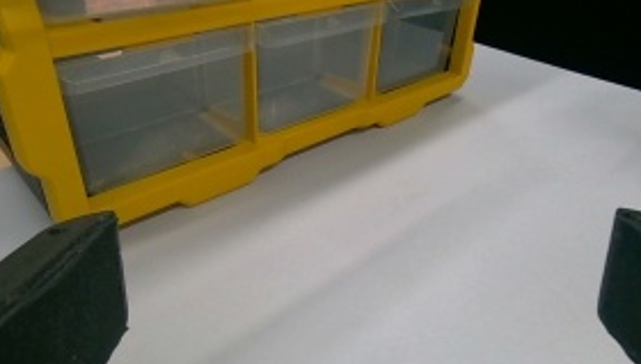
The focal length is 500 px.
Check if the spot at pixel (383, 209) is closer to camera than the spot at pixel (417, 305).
No
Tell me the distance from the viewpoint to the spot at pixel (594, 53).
Its depth is about 943mm.
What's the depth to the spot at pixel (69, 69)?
235mm, roughly.
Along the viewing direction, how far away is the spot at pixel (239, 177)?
336mm, roughly.
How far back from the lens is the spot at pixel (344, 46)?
It's roughly 380mm from the lens.
